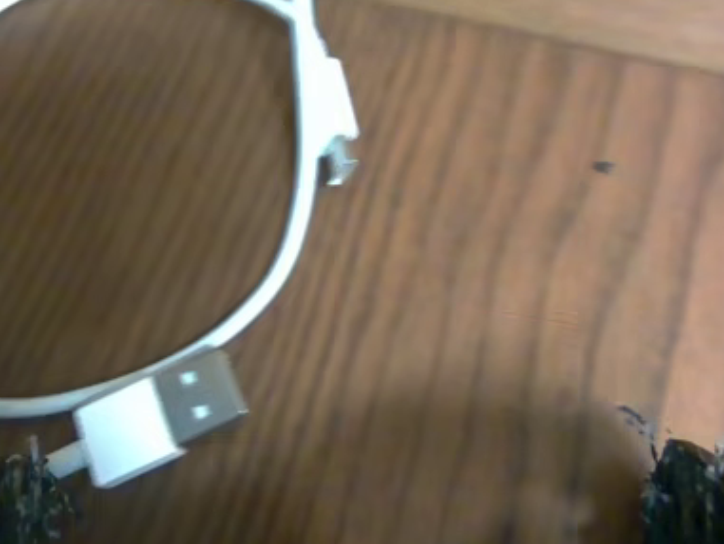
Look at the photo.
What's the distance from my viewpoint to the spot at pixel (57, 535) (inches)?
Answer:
About 3.6 inches
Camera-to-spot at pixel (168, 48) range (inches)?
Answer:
About 5.1 inches
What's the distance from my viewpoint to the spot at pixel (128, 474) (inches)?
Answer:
About 3.7 inches
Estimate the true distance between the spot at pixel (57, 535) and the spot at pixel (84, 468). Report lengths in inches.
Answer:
About 0.4 inches
